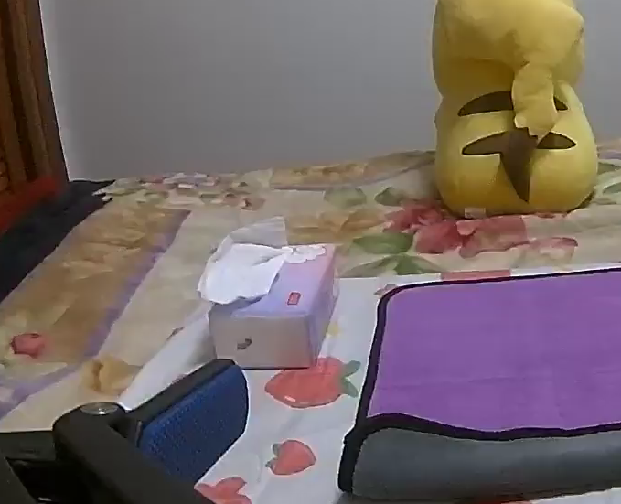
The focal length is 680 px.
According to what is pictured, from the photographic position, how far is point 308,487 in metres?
0.445

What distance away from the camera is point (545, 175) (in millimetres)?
867

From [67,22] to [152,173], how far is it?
0.561 meters

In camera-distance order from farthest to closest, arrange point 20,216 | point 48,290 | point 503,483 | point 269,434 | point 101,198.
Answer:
point 101,198 → point 20,216 → point 48,290 → point 269,434 → point 503,483

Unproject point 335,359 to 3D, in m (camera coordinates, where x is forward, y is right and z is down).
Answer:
(0.602, 0.020, 0.095)

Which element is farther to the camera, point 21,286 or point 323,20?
point 323,20

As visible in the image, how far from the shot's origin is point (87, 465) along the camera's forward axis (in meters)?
0.086

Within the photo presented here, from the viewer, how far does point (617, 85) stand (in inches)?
69.94

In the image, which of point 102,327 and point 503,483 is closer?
point 503,483

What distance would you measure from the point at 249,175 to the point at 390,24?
0.831 metres

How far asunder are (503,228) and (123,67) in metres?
1.523

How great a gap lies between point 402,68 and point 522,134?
3.569ft

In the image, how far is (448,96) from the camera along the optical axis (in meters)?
0.964

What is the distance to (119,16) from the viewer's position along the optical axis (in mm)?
1957

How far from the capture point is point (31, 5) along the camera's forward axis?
190.4 centimetres

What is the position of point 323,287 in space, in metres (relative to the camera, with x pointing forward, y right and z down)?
(0.648, 0.012, 0.034)

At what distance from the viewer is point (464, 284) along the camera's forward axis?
69.4 cm
